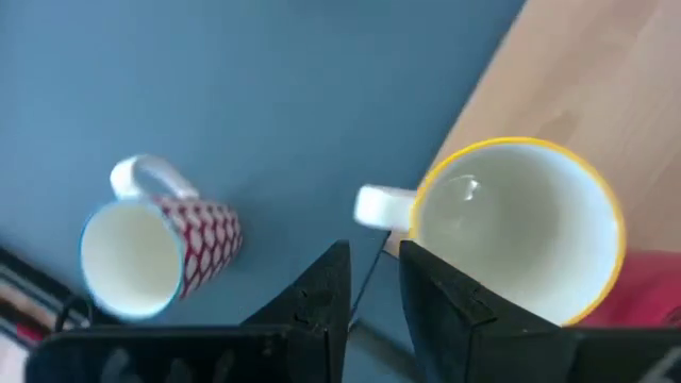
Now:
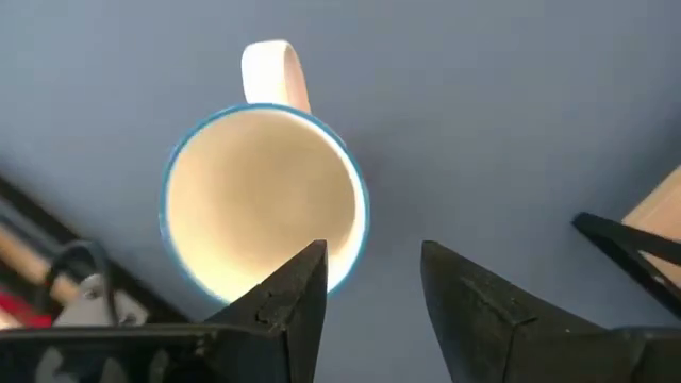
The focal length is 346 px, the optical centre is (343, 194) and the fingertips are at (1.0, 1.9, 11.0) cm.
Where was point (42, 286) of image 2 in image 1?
[51, 331]
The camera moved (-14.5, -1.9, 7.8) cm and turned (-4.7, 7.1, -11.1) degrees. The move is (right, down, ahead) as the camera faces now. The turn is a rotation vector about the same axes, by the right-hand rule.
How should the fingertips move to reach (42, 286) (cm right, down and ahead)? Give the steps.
In image 1: (51, 331)
Lens distortion: small
Corrected for the turn = (51, 331) rotated by (4.7, -7.1, 11.1) degrees = (-44, 246)
Parallax in x = -44 - 42 = -86 px
Pixels from centre = -44 - 343 = -387 px
Depth = (focal length * move right - pixels from centre * move ahead) / parallax = (346 * (-14.5) - (-387) * 7.8) / (-86) = (-5017 - (-3018.6)) / (-86) = -1998.4 / (-86) = 23.2 cm
Right of the camera ≈ -20.5 cm
Down from the camera ≈ 6.3 cm
Offset = (right, down, depth) - fingertips = (-20.5, 6.3, 23.2) - (1.0, 1.9, 11.0) = (-21.5, 4.4, 12.2) cm
Would the fingertips close on that exact spot? no
